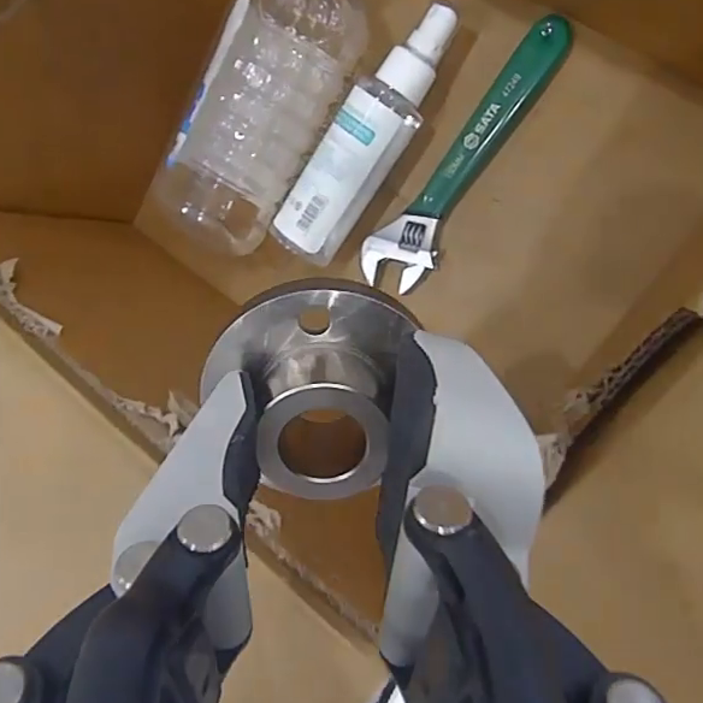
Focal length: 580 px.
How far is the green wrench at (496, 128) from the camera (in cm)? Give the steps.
True span ≈ 13.4 cm
Edges: (394, 260), (572, 32)
Span in pixels = sqrt((572 - 394)^2 + (260 - 32)^2) = 289 px
Depth = focal length * true span / span in pixels = 580 * 13.4 / 289 = 26.9 cm
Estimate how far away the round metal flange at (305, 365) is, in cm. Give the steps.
True span ≈ 4.9 cm
Edges: (277, 489), (326, 279)
Span in pixels = sqrt((326 - 277)^2 + (489 - 279)^2) = 216 px
Depth = focal length * true span / span in pixels = 580 * 4.9 / 216 = 13.2 cm
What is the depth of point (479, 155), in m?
0.285
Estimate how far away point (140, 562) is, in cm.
8.4
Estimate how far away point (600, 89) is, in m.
0.261
